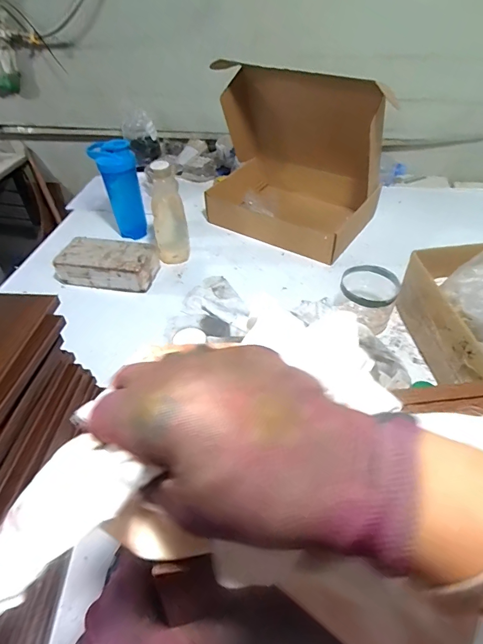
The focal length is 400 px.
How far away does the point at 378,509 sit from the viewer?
0.126 metres

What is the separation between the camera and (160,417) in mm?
148

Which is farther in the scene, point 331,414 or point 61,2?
point 61,2

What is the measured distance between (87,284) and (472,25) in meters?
1.151

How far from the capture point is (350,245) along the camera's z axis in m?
1.000

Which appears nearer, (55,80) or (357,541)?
(357,541)

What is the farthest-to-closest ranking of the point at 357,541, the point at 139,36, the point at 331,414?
the point at 139,36
the point at 331,414
the point at 357,541

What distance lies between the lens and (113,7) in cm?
113.8

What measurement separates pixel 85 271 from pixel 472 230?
0.953 meters

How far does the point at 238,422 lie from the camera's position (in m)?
0.148

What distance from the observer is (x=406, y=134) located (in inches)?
47.37

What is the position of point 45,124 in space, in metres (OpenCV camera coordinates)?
(-0.704, -0.708, 1.447)

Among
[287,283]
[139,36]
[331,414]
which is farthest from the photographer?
[139,36]

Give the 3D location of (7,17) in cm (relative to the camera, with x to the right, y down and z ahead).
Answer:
(-68.5, -89.1, 117.8)

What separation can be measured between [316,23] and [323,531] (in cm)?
136.5

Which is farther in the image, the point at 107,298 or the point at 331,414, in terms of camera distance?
the point at 107,298

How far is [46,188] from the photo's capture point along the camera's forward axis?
5.663 ft

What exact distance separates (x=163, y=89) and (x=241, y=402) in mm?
1451

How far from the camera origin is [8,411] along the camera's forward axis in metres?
0.389

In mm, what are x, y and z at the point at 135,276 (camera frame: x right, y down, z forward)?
(-228, -97, 864)

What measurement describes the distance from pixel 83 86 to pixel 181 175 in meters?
0.469

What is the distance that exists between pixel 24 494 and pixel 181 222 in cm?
80.6

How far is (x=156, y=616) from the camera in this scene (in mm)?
217
